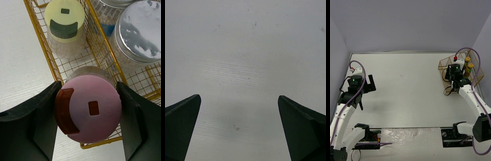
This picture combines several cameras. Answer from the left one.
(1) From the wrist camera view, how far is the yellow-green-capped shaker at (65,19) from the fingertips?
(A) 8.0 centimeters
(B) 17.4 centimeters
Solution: A
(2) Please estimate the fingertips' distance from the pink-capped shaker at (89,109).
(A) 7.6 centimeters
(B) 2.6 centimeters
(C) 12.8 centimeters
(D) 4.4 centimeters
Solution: D
